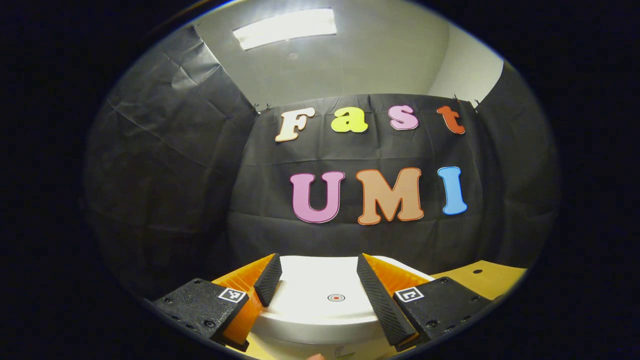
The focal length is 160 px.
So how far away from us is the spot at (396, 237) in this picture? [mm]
Around 633 millimetres
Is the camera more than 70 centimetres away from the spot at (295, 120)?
Yep
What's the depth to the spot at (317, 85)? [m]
Around 1.784 metres
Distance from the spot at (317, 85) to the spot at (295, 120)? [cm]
Around 127.2 centimetres
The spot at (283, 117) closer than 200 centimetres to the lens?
Yep
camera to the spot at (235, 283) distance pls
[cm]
Around 7.9 centimetres
